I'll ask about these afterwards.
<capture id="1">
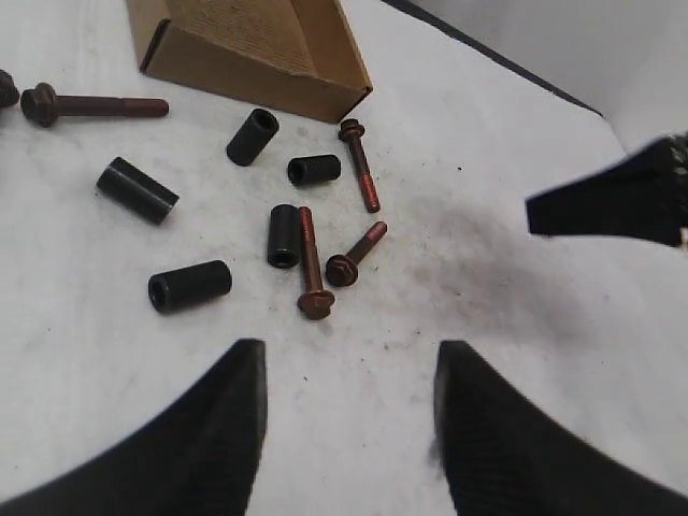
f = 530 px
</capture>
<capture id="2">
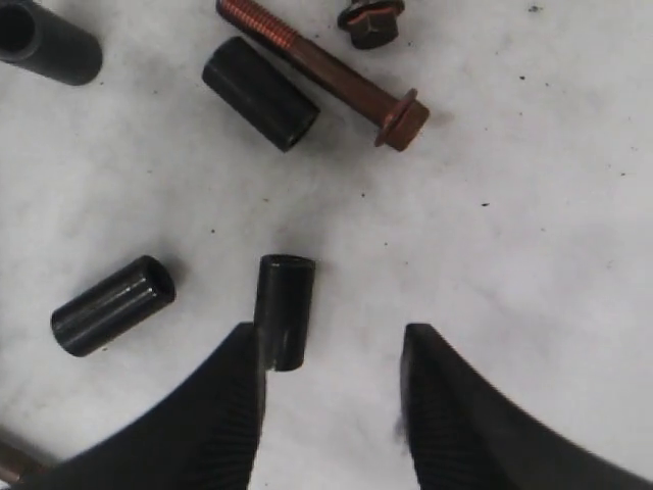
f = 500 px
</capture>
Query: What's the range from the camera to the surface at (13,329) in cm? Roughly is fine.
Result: 17 cm
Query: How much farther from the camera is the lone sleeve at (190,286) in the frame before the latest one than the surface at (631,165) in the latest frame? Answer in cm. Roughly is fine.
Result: 7 cm
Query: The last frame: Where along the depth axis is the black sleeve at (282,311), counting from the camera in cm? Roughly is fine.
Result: 16 cm
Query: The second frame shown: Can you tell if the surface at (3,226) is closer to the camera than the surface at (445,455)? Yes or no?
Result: No
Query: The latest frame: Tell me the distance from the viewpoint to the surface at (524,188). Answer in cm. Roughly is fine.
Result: 17 cm
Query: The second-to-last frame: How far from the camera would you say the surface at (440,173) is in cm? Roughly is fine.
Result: 46 cm
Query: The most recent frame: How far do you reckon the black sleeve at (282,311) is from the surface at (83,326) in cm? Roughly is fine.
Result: 6 cm
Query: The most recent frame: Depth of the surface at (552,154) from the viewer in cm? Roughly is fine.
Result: 17 cm
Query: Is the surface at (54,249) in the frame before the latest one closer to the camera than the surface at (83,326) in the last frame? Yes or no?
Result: No
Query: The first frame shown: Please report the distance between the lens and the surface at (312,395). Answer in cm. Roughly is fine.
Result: 27 cm
